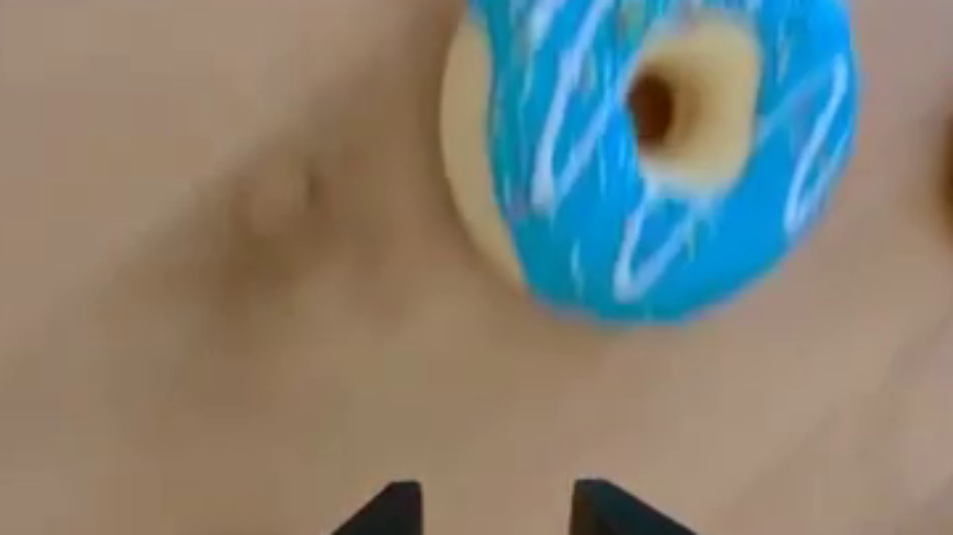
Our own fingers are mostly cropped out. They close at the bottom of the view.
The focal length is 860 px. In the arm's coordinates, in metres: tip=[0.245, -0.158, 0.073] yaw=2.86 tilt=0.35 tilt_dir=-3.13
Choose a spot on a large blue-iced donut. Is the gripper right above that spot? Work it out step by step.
Large blue-iced donut: pixel (652, 83)
Where the gripper would land: (314, 368)
Error right in the image ≈ 0.061 m
Error up in the image ≈ 0.057 m
Image right, in the arm's axes = (cos(yaw), sin(yaw)) = (cos(2.86), sin(2.86)) = (-0.961, 0.278)
Image up, in the arm's axes = (-sin(yaw), cos(yaw)) = (-0.278, -0.961)
Move = error right × image right + error up × image up = 0.061 × (-0.961, 0.278) + 0.057 × (-0.278, -0.961) = (-0.074, -0.038) m
Goal = tip + move = (0.245, -0.158) + (-0.074, -0.038) = (0.171, -0.196) m
Distance to move = √((-0.074)² + (-0.038)²) = 0.083 m
Lined up (within 0.02 m)? 0.083 ≥ 0.02, so no
